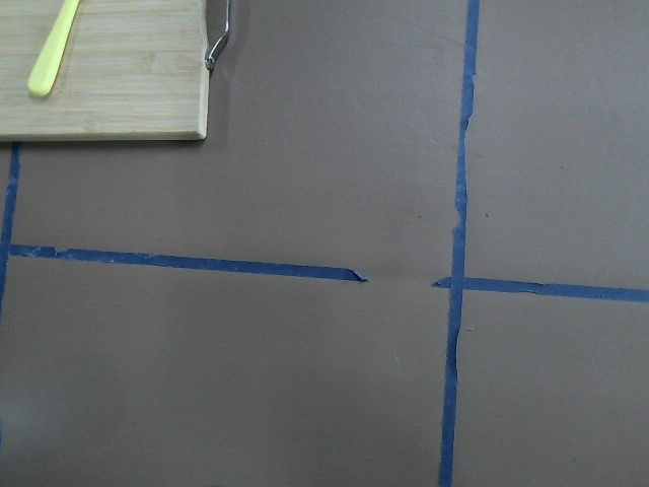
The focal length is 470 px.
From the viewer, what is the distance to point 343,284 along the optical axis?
1.284 feet

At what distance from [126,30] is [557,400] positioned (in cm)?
47.6

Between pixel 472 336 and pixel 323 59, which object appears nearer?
pixel 472 336

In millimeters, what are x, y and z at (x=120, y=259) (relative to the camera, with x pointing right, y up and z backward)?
(-178, -15, -406)

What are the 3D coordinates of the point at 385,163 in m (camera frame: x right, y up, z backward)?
(0.051, 0.067, -0.399)

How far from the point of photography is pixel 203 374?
392 millimetres

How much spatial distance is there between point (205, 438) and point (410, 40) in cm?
38.0

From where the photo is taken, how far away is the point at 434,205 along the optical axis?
0.393m

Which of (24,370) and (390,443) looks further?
(24,370)

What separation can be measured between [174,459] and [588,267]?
37.3 centimetres

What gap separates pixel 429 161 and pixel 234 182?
16.8 cm

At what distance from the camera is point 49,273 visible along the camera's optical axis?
0.409 meters

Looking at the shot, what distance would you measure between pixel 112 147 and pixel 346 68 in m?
0.219

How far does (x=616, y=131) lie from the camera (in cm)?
38.9

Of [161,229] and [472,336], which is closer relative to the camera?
[472,336]

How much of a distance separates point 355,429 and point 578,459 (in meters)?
0.175

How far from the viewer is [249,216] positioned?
0.402m

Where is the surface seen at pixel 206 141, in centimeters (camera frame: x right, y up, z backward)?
(-10.5, 8.8, -41.2)

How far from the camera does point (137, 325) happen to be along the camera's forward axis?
15.74 inches

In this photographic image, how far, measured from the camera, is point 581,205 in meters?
0.385

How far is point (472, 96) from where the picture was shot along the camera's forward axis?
0.400m
